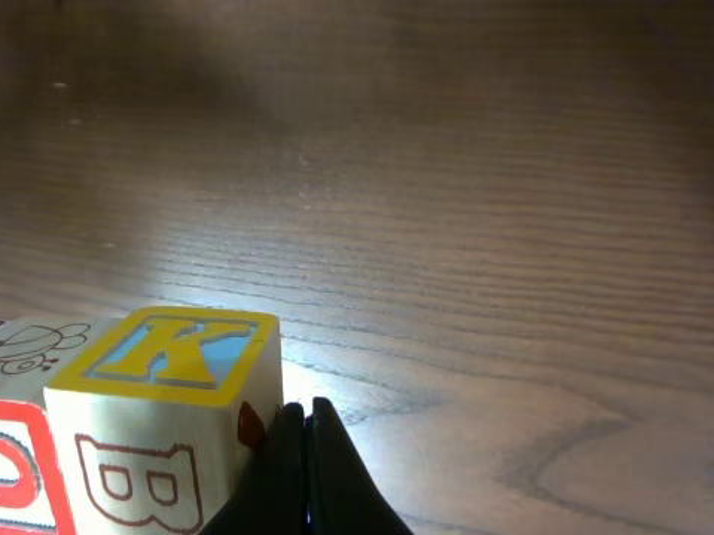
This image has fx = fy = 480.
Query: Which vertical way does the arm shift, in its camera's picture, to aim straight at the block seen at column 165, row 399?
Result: up
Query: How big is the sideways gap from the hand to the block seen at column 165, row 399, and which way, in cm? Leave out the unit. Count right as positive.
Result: -2.0
